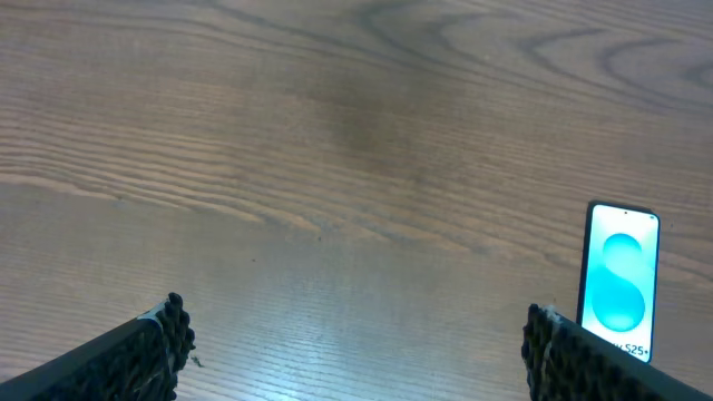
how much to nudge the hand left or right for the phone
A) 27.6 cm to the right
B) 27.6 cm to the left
A
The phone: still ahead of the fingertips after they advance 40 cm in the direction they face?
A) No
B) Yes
A
